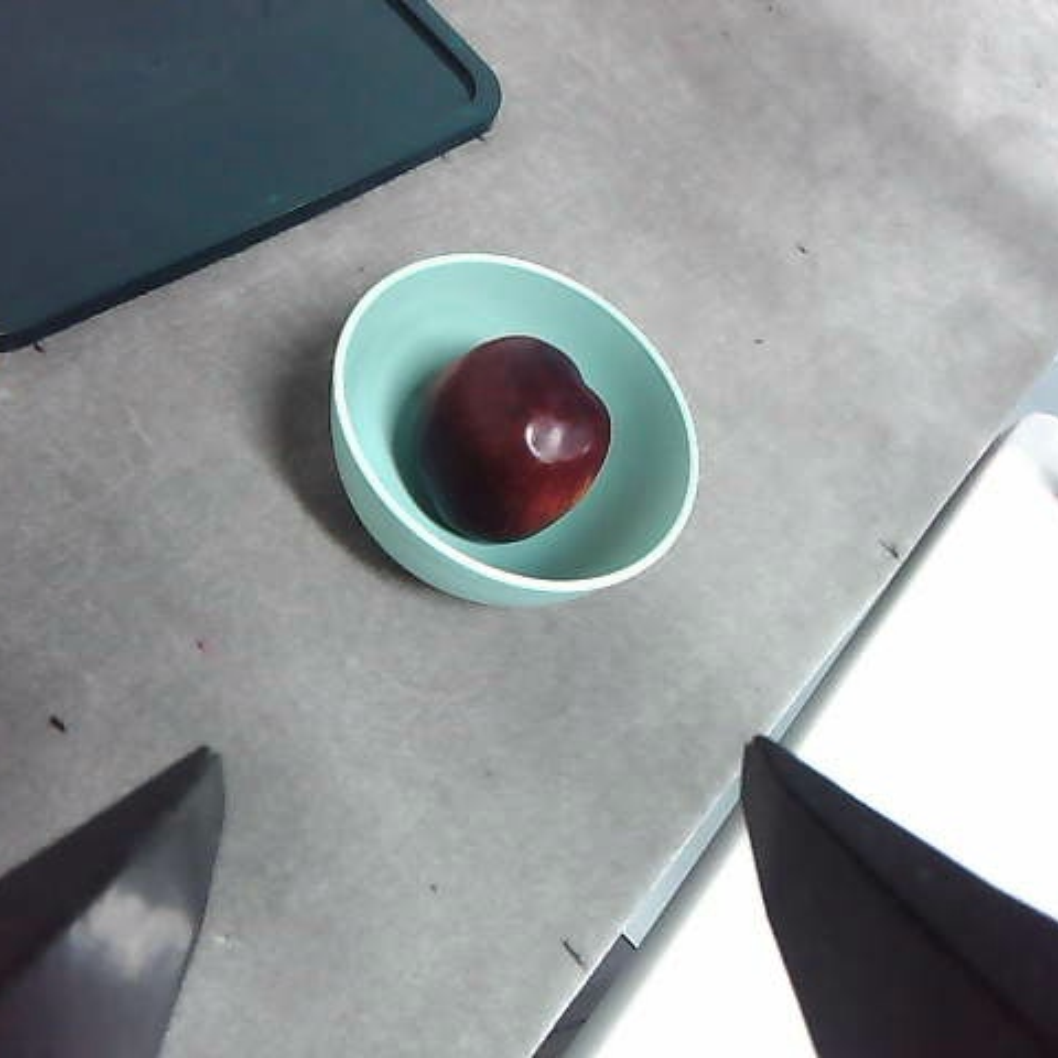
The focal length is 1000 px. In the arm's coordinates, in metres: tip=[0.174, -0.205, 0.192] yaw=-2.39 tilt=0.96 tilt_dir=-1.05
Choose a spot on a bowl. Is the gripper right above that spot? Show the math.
Bowl: at (406, 366)
Where the gripper would land: (284, 981)
Offset right in the image ≈ 0.019 m
Offset up in the image ≈ 0.196 m
Image right, in the arm's axes = (cos(yaw), sin(yaw)) = (cos(-2.39), sin(-2.39)) = (-0.731, -0.683)
Image up, in the arm's axes = (-sin(yaw), cos(yaw)) = (0.683, -0.731)
Move = offset right * image right + offset up * image up = 0.019 * (-0.731, -0.683) + 0.196 * (0.683, -0.731) = (0.120, -0.156) m
Target = tip + move = (0.174, -0.205) + (0.120, -0.156) = (0.294, -0.361) m
Distance to move = sqrt(0.120^2 + (-0.156)^2) = 0.197 m
Lined up (within 0.02 m)? 0.197 >= 0.02, so no
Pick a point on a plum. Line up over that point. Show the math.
Plum: at (516, 439)
Where the gripper would land: (284, 981)
Offset right in the image ≈ 0.047 m
Offset up in the image ≈ 0.147 m
Image right, in the arm's axes = (cos(yaw), sin(yaw)) = (cos(-2.39), sin(-2.39)) = (-0.731, -0.683)
Image up, in the arm's axes = (-sin(yaw), cos(yaw)) = (0.683, -0.731)
Move = offset right * image right + offset up * image up = 0.047 * (-0.731, -0.683) + 0.147 * (0.683, -0.731) = (0.066, -0.140) m
Target = tip + move = (0.174, -0.205) + (0.066, -0.140) = (0.240, -0.345) m
Distance to move = sqrt(0.066^2 + (-0.140)^2) = 0.155 m
Lined up before moving (within 0.02 m)? 0.155 >= 0.02, so no
